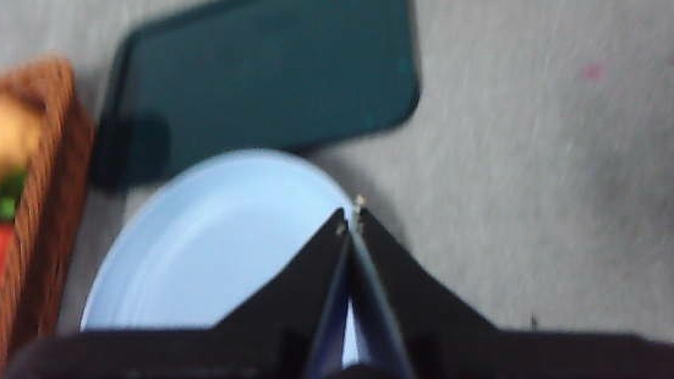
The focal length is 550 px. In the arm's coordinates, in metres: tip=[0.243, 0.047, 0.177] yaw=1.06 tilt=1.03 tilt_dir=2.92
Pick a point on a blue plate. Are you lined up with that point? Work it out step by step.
Blue plate: at (214, 239)
Where the gripper would land if lowered vertically: (509, 371)
Offset right in the image ~ -0.167 m
Offset up in the image ~ 0.084 m
Image right, in the arm's axes = (cos(yaw), sin(yaw)) = (cos(1.06), sin(1.06)) = (0.489, 0.872)
Image up, in the arm's axes = (-sin(yaw), cos(yaw)) = (-0.872, 0.489)
Move = offset right * image right + offset up * image up = -0.167 * (0.489, 0.872) + 0.084 * (-0.872, 0.489) = (-0.155, -0.105) m
New position = tip + move = (0.243, 0.047) + (-0.155, -0.105) = (0.088, -0.058) m
Length of the move = sqrt((-0.155)**2 + (-0.105)**2) = 0.187 m
Lined up (within 0.02 m)? 0.187 >= 0.02, so no
